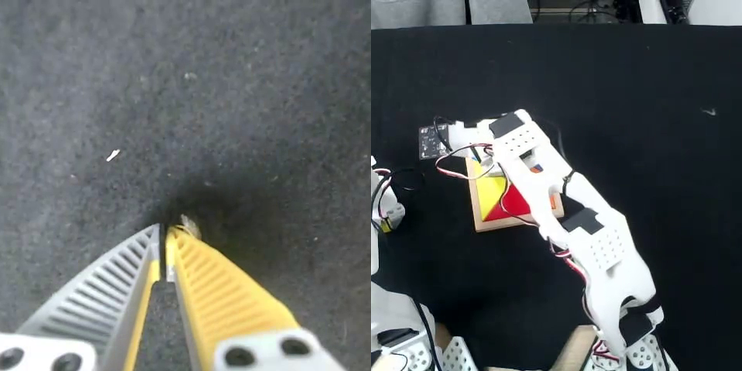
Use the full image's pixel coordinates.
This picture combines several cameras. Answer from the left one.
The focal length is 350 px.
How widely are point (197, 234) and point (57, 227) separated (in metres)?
0.046

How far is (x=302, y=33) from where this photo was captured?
0.297 ft

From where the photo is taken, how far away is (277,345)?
7.3cm

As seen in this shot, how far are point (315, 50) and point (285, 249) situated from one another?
0.208ft

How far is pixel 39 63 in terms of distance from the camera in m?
0.092

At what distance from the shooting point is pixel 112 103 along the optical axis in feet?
0.318

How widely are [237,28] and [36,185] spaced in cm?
7.3

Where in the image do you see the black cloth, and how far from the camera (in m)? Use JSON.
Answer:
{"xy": [290, 93], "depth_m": 0.097}

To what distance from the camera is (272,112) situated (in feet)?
0.326

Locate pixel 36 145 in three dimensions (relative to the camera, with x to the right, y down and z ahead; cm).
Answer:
(-4.3, -1.2, 10.2)

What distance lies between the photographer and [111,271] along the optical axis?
3.82 inches

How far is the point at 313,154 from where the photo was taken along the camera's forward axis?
10.6 cm

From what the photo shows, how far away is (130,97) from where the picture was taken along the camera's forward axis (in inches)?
3.79

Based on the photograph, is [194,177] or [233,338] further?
[194,177]

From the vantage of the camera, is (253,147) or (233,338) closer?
(233,338)

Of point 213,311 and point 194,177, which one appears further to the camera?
point 194,177

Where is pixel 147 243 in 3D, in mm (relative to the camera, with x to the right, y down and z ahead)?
(-12, 18, 109)
